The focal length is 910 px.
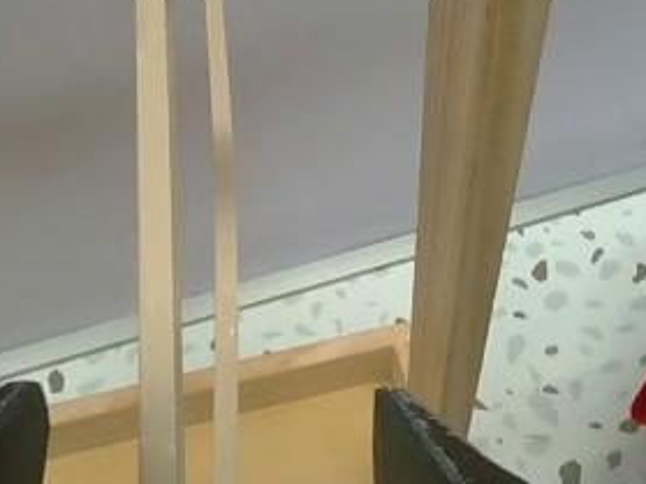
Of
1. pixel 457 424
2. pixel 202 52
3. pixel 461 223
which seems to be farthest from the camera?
pixel 202 52

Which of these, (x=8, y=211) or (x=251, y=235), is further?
(x=251, y=235)

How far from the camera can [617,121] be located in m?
0.729

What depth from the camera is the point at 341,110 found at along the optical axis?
2.040 ft

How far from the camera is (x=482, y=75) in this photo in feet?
0.829

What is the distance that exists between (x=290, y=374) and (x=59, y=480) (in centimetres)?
17.9

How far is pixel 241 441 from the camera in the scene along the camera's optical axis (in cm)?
62.9

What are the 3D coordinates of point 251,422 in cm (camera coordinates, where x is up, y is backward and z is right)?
(-12.8, -63.8, -5.2)

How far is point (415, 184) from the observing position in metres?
0.710

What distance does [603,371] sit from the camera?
25.86 inches

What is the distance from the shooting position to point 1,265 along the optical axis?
634mm

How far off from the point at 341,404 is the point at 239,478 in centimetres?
8.9

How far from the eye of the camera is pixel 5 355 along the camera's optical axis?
0.696 meters

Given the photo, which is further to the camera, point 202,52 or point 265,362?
point 265,362

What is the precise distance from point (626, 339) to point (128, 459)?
0.369m

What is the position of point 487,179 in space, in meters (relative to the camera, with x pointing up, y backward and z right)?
(0.019, -0.285, 0.051)

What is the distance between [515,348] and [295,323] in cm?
16.4

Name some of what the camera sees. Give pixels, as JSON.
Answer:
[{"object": "pale wooden hanger", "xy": [158, 267]}]
